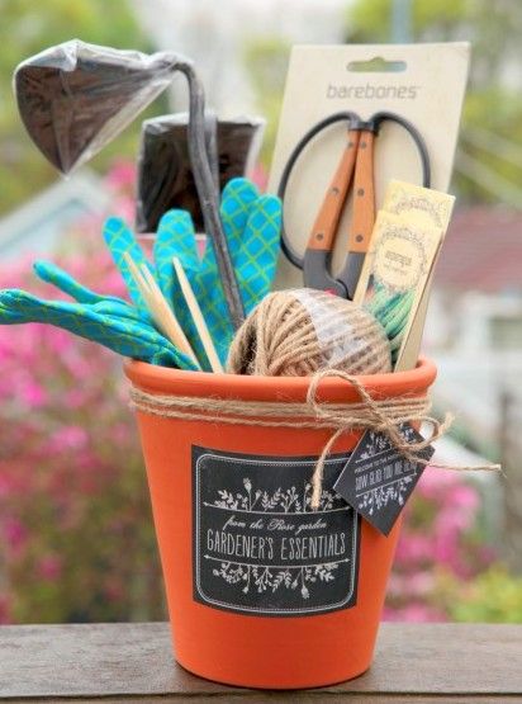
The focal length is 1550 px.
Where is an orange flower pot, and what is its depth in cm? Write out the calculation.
Pixel: (265, 570)
Opposite edges: (222, 374), (300, 686)
Size in pixels = sqrt((300 - 222)^2 + (686 - 374)^2) = 322 px
Physical size ≈ 18.8 cm
Depth = focal length * physical size / size in pixels = 1550 * 18.8 / 322 = 90.5 cm
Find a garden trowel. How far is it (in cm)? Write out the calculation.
Pixel: (103, 110)
Opposite edges: (42, 52), (242, 306)
Size in pixels = sqrt((242 - 42)^2 + (306 - 52)^2) = 323 px
Physical size ≈ 20.7 cm
Depth = focal length * physical size / size in pixels = 1550 * 20.7 / 323 = 99.3 cm
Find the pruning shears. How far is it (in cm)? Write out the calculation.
Pixel: (337, 199)
Opposite edges: (317, 288), (375, 113)
Size in pixels = sqrt((375 - 317)^2 + (288 - 113)^2) = 184 px
Physical size ≈ 12.4 cm
Depth = focal length * physical size / size in pixels = 1550 * 12.4 / 184 = 104.5 cm
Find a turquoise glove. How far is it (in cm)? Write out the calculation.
Pixel: (203, 275)
Opposite edges: (129, 293), (279, 227)
Size in pixels = sqrt((279 - 129)^2 + (293 - 227)^2) = 164 px
Physical size ≈ 10.7 cm
Depth = focal length * physical size / size in pixels = 1550 * 10.7 / 164 = 101.1 cm
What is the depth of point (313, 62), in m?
1.088
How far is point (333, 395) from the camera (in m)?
0.875
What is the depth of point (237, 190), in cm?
101.5
